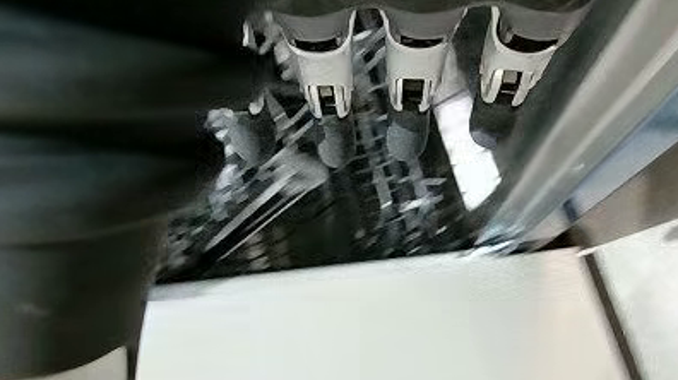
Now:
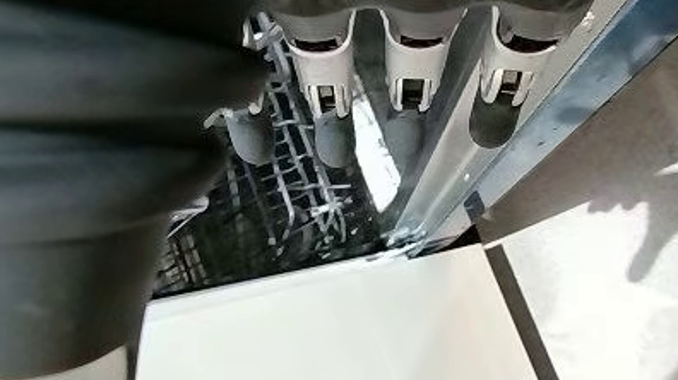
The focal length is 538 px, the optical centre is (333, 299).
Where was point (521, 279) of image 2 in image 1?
[620, 289]
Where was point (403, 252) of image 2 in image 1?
[494, 250]
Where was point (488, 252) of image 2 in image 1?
[586, 257]
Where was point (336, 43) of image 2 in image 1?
on the gripper
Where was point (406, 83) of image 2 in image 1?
on the gripper
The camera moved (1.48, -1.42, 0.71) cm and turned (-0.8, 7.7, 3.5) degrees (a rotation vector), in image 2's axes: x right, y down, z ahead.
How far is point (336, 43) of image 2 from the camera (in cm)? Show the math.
Same point in image 1: it moves with the camera, so can't triangulate
Depth ~ 14.1 cm
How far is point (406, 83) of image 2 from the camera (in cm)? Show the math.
Same point in image 1: it moves with the camera, so can't triangulate
Depth ~ 16.6 cm
